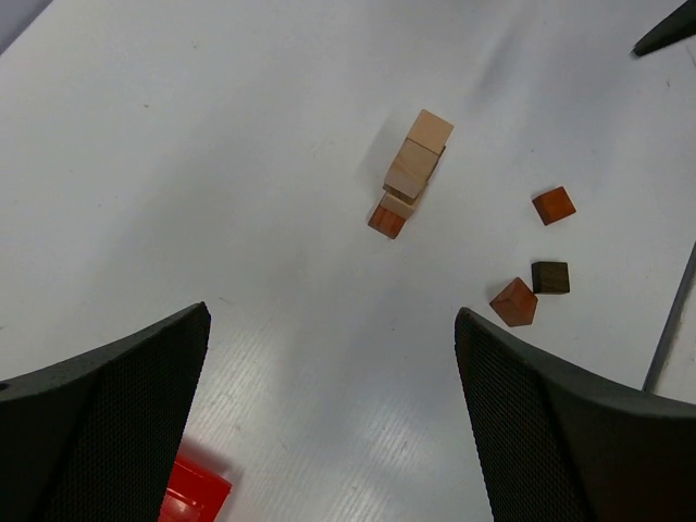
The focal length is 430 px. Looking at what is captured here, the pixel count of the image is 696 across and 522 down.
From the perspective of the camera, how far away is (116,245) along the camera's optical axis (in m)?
0.383

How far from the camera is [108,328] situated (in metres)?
0.367

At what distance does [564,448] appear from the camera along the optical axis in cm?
7.3

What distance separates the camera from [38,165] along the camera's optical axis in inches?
15.43

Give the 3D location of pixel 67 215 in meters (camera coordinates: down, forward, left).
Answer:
(-0.044, 0.385, 0.254)

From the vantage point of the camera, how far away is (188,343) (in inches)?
5.14

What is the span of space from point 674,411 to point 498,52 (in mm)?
490

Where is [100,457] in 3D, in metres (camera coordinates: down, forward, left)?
(0.039, 0.085, 0.050)

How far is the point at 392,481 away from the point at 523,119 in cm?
38.2

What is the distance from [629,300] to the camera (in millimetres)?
419

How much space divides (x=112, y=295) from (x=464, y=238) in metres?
0.329

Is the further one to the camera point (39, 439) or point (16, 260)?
point (16, 260)

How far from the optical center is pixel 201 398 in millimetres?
363

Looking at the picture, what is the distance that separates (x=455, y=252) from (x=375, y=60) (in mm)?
221

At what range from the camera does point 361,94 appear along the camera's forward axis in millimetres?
438

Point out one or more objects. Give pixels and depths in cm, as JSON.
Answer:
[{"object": "tower", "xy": [412, 170], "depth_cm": 32.9}]

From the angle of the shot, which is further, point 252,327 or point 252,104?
point 252,104

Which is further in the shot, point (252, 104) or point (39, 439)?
point (252, 104)
